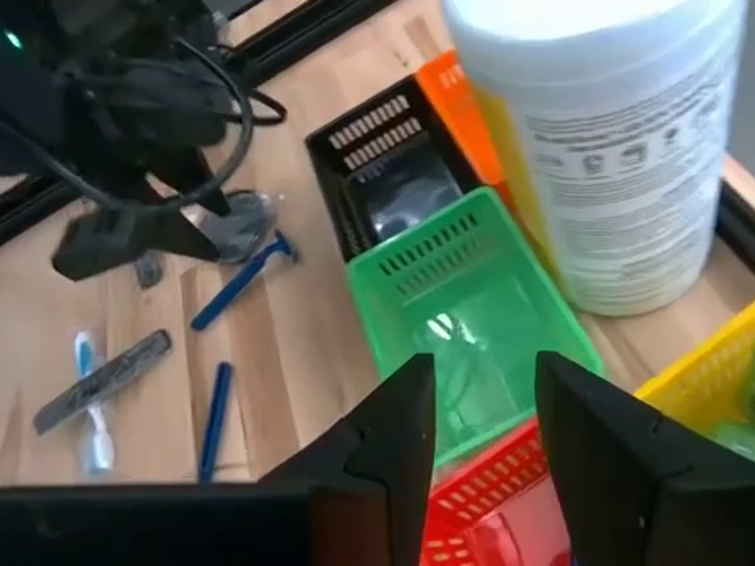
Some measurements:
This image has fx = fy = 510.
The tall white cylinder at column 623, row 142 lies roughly 12.2 centimeters from the fingertips.
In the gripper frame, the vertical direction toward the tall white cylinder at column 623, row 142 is up.
